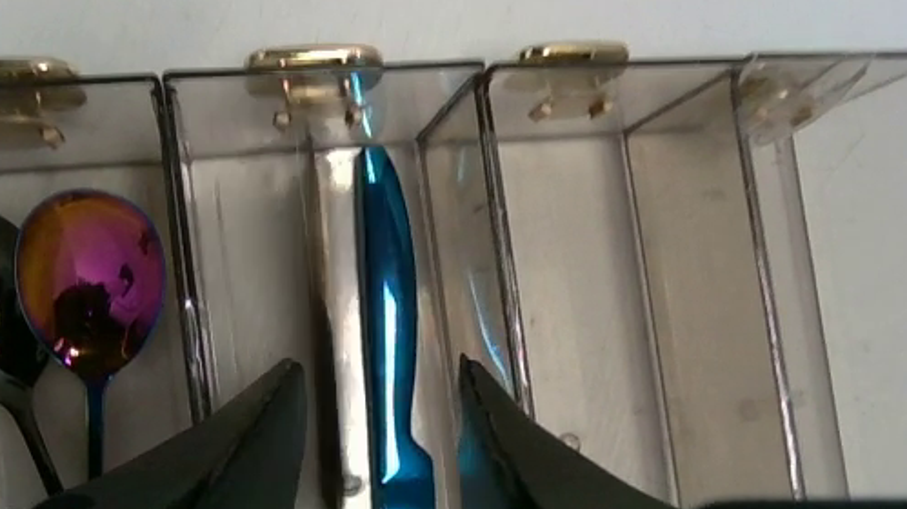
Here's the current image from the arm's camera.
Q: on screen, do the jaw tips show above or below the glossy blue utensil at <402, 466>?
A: Above
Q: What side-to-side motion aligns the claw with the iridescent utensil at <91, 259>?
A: Left by 78 millimetres
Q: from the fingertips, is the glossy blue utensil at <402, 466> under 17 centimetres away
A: Yes
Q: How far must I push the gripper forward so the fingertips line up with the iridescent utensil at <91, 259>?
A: 43 millimetres
